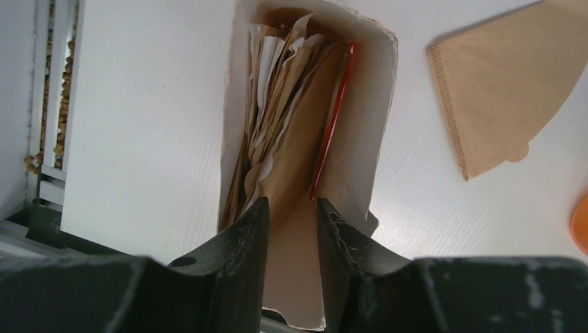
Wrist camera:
Of the spot at x=54, y=142 and the spot at x=502, y=64, which lies nearer to the camera?
The spot at x=502, y=64.
Does the spot at x=78, y=178 fall at a range of less than 200 millimetres from the camera? (yes/no)
No.
Can you tell how far the spot at x=241, y=258 is from the camera?
Approximately 75 millimetres.
Checking: how far is the spot at x=2, y=181 from my camera right now?
Approximately 306 millimetres.
camera to the spot at x=518, y=223 distance pls
Approximately 259 millimetres.
Judging from the image, how far is the spot at x=158, y=200 from the spot at x=518, y=223?
Approximately 323 millimetres.
